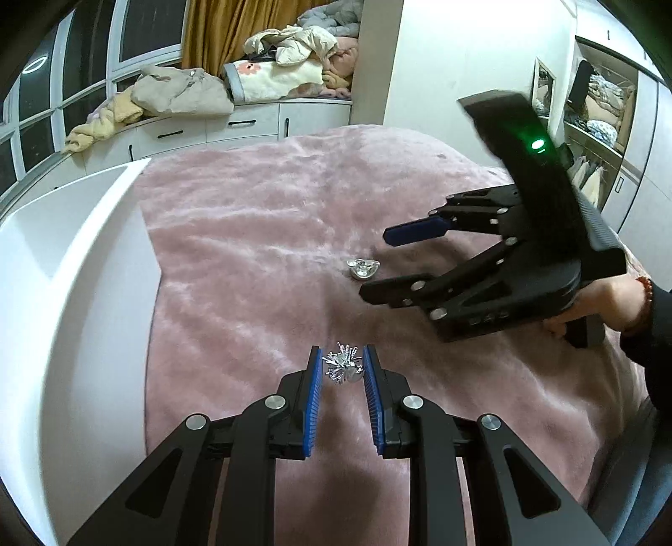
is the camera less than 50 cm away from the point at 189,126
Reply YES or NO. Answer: NO
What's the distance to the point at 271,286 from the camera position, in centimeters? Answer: Approximately 18.6 cm.
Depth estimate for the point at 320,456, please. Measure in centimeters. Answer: 11.2 cm, roughly.
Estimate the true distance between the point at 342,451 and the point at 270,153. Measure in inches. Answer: Estimated: 13.9 in.
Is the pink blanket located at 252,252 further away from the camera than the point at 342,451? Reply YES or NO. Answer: YES
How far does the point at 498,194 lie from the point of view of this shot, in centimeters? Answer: Depth: 16.2 cm.
